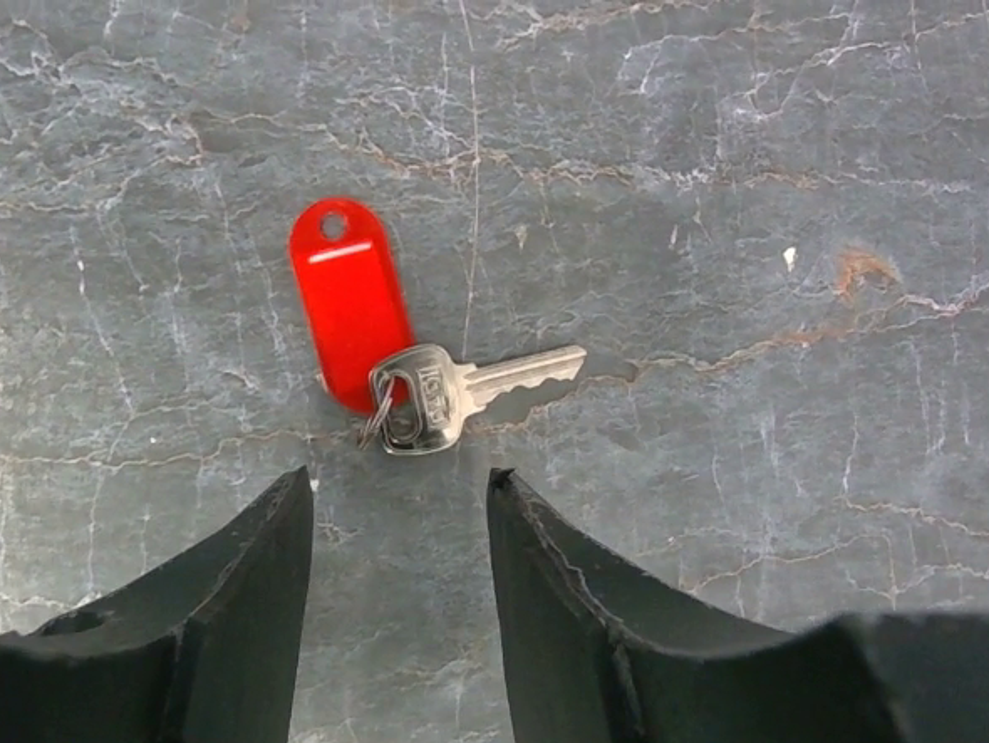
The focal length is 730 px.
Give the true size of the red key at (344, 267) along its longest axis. ~3.9 centimeters.
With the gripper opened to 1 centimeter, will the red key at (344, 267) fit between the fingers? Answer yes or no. No.
